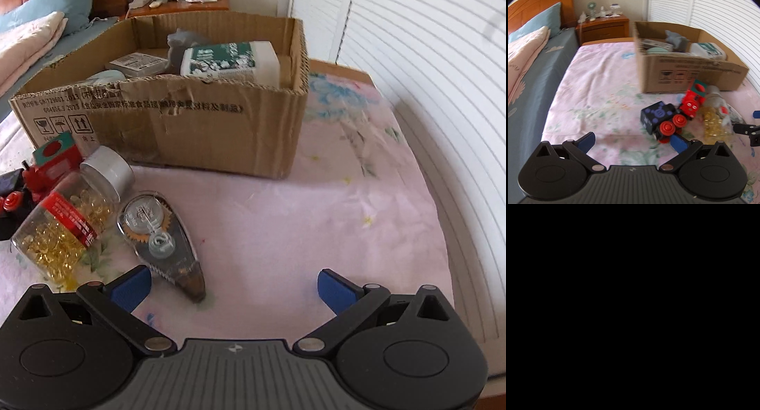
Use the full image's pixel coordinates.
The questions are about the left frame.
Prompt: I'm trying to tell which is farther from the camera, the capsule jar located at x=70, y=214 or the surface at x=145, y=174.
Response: the surface at x=145, y=174

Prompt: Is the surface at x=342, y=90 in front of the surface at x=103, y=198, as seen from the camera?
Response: no

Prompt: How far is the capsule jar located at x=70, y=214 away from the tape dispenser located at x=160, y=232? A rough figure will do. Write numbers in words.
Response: six centimetres

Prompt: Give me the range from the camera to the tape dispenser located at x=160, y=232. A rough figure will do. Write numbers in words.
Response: fifteen centimetres

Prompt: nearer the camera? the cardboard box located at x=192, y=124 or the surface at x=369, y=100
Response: the cardboard box located at x=192, y=124

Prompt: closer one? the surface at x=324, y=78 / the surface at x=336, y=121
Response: the surface at x=336, y=121

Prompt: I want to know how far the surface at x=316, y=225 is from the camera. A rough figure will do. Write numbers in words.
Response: eighteen centimetres

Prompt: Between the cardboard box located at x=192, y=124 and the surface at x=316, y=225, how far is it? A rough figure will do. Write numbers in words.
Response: eleven centimetres

